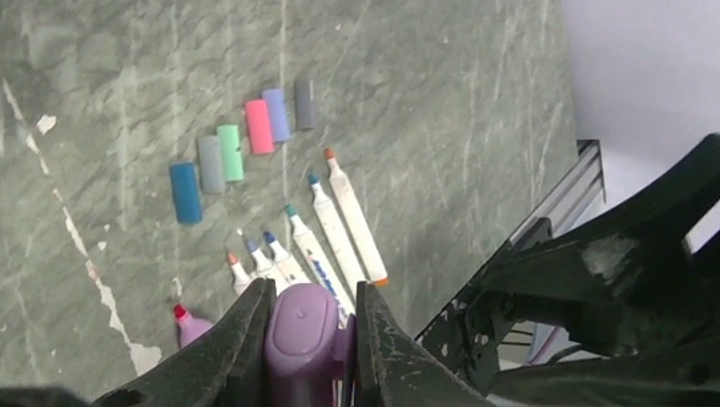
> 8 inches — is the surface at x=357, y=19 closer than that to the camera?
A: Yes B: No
B
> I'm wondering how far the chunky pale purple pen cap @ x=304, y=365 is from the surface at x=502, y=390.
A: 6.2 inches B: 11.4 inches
A
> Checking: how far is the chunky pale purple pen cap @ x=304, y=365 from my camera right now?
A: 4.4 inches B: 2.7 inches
A
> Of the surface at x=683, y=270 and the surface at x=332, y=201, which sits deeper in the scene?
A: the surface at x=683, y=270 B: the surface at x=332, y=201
B
